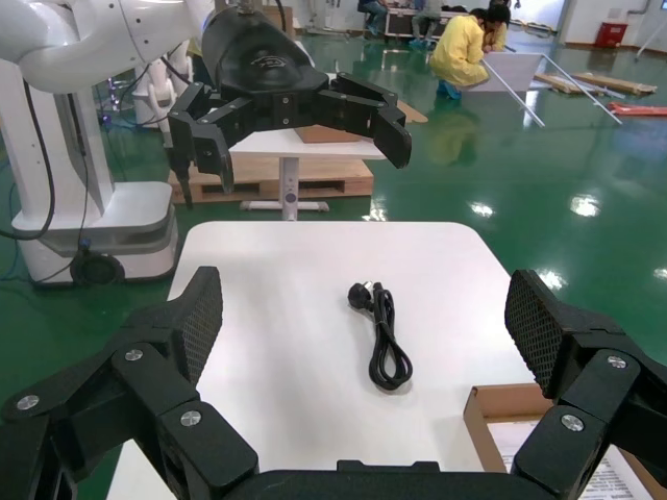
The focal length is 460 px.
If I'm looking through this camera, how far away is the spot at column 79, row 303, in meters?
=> 1.739 meters
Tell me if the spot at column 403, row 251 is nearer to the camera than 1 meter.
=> yes
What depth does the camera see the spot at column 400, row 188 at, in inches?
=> 104.6 inches
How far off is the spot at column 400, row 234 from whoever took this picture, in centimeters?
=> 88.7 centimeters
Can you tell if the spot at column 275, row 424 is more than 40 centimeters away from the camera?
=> yes
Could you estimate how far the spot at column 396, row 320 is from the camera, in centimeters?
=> 68.4 centimeters
